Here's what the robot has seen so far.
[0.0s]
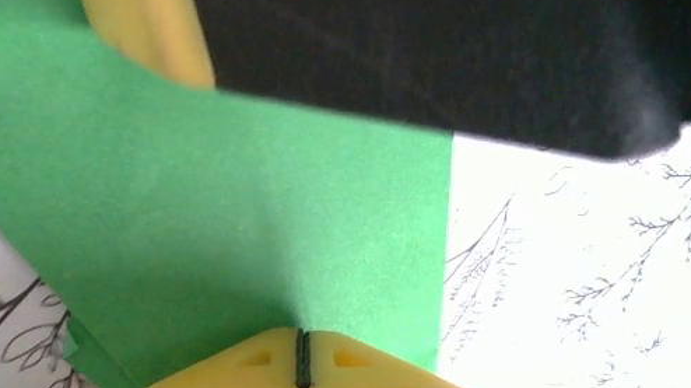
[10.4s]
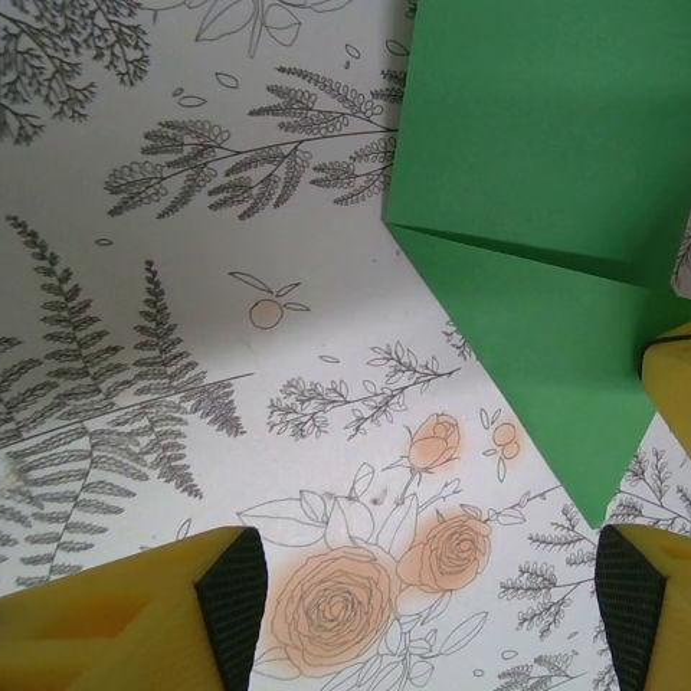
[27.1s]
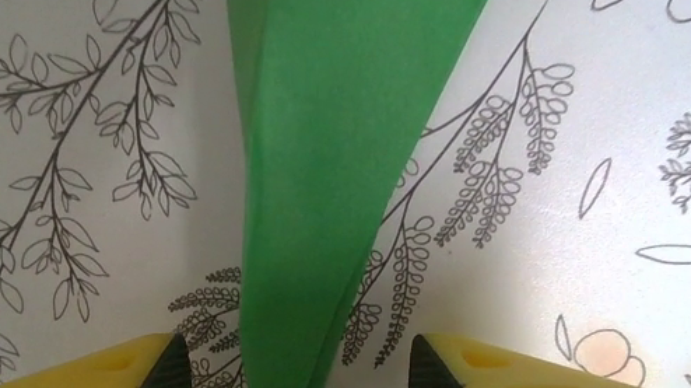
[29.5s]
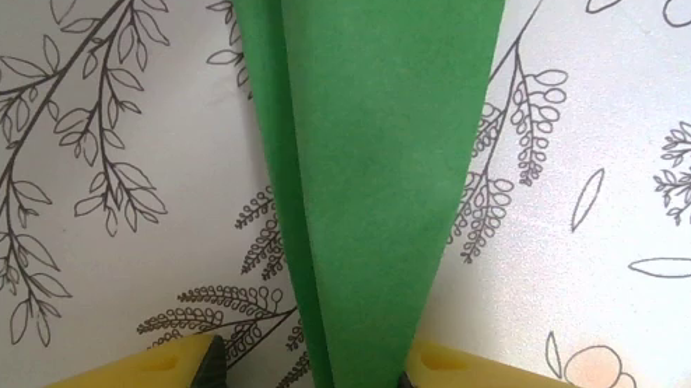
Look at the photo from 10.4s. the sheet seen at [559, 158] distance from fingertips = 12 cm
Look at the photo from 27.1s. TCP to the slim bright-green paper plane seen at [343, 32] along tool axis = 2 cm
